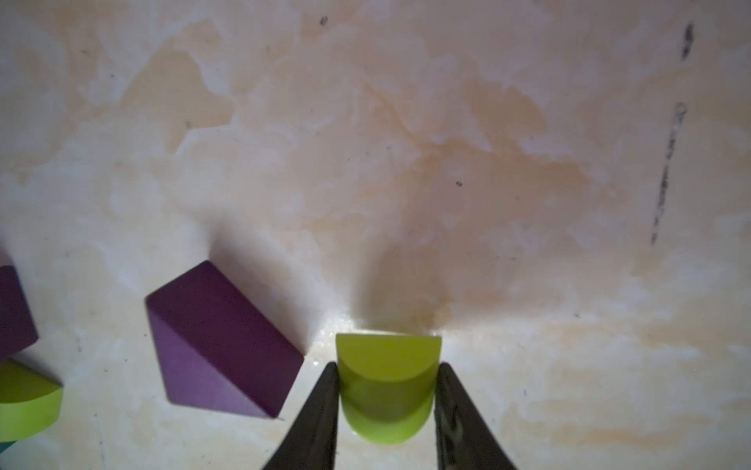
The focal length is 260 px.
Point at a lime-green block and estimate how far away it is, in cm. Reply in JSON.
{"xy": [387, 364], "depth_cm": 8.0}
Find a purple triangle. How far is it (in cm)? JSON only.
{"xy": [230, 364], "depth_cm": 9.0}
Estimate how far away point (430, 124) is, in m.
0.088
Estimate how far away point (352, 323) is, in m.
0.111
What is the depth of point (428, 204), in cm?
9.5
